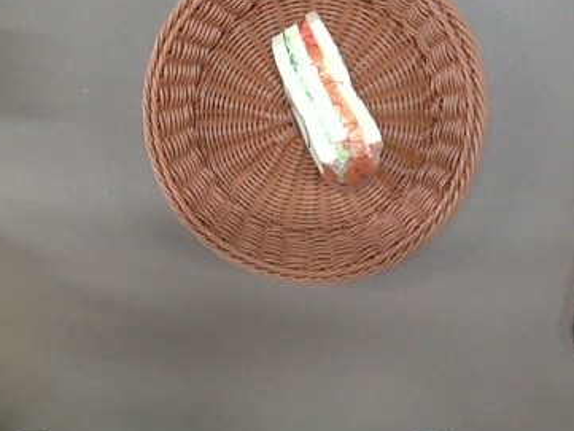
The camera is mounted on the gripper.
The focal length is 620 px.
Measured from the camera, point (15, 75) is 600 mm away.
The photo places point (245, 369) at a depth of 635 mm.
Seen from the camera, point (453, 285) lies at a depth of 598 mm.
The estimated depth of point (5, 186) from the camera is 622 mm.
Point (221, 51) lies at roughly 566 mm from the camera.
